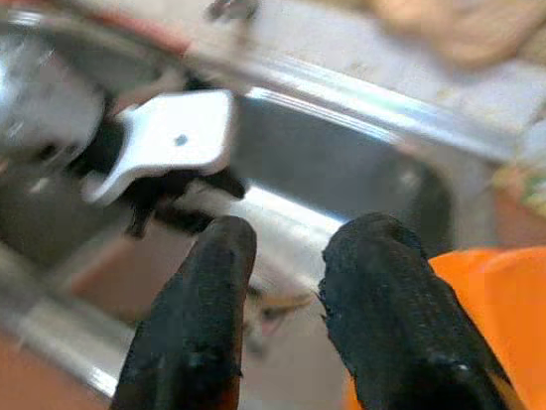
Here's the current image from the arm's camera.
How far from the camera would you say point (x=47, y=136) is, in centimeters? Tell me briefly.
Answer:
Maybe 20.9 centimeters.
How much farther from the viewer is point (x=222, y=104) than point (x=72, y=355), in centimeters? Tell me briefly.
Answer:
by 3.9 centimeters
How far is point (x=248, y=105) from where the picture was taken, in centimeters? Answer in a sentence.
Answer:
Point (x=248, y=105) sits about 51.7 centimeters away.
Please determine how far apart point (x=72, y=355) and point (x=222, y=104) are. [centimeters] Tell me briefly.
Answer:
About 14.4 centimeters.
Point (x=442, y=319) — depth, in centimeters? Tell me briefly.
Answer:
Depth: 6.4 centimeters.
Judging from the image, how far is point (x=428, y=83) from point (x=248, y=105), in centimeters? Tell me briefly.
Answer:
Roughly 23.4 centimeters in a straight line.
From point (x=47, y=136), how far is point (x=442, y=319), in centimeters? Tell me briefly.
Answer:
Best guess: 21.5 centimeters.
